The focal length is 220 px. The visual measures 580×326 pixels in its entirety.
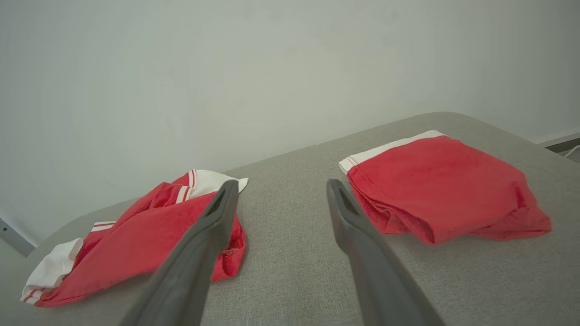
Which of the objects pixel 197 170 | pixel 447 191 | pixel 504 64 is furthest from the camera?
pixel 504 64

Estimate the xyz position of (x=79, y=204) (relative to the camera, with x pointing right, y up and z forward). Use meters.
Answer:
(-0.734, -0.151, 0.749)

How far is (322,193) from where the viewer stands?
325mm

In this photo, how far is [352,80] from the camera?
57.9 centimetres

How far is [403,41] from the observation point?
21.23 inches

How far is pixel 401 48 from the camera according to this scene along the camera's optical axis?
547mm

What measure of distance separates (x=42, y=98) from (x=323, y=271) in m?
0.85

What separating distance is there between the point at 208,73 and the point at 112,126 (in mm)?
330

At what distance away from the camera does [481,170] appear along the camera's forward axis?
0.783 ft

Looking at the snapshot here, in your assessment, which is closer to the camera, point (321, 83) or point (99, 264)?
point (99, 264)

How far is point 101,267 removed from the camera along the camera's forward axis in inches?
10.08

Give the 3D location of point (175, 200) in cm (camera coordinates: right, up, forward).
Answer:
(-16.7, -5.7, 32.2)

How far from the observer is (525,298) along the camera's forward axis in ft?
0.55

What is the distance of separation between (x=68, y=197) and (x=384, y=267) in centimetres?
104.1

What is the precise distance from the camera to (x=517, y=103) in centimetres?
62.9

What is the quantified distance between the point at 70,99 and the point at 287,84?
59.6 centimetres

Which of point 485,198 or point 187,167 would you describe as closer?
point 485,198

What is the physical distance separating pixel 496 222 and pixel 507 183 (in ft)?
0.14

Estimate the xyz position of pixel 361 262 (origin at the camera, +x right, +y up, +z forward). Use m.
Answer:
(0.023, -0.033, 0.072)

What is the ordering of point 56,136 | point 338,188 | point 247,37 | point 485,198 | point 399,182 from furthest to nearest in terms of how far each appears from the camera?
point 56,136 > point 247,37 > point 399,182 > point 485,198 > point 338,188

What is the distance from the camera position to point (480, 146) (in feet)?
1.13

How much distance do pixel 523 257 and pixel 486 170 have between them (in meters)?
0.09

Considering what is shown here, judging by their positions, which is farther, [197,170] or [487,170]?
[197,170]
